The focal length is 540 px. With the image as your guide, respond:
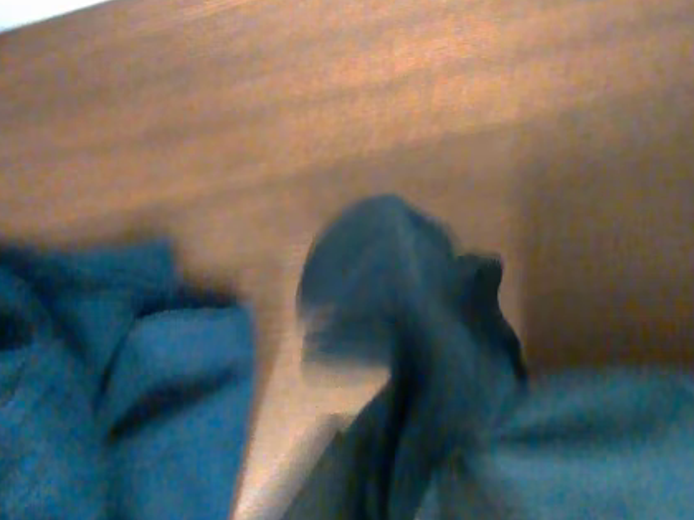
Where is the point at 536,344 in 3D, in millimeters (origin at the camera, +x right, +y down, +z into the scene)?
(109, 49, 301)

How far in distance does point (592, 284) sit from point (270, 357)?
0.651 feet

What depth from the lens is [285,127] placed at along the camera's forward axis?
0.345 metres

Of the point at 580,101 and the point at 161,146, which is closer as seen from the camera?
the point at 580,101

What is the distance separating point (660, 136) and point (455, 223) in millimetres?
126

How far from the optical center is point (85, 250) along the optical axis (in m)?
0.373

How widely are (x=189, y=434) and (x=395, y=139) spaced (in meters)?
0.215

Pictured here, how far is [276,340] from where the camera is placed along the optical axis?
34.2 cm

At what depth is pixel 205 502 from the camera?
33.1 cm

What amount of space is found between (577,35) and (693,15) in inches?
2.53

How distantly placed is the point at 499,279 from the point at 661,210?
0.098 meters

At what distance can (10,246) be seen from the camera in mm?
393

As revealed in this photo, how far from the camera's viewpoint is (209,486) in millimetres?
330

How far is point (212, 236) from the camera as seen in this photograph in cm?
35.6

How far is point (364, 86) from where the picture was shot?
332 millimetres

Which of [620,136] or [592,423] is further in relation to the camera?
[620,136]

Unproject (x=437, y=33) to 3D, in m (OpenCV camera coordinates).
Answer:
(0.055, -0.138, 0.321)

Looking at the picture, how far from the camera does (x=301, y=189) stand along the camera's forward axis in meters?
0.341

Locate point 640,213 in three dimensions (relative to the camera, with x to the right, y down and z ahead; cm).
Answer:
(16.6, -2.6, 28.8)

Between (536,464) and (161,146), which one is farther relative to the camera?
(161,146)

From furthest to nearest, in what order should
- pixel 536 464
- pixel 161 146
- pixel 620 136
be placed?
1. pixel 161 146
2. pixel 620 136
3. pixel 536 464

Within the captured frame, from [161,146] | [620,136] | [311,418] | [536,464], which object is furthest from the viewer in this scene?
[161,146]

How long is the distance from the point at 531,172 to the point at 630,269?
0.258ft
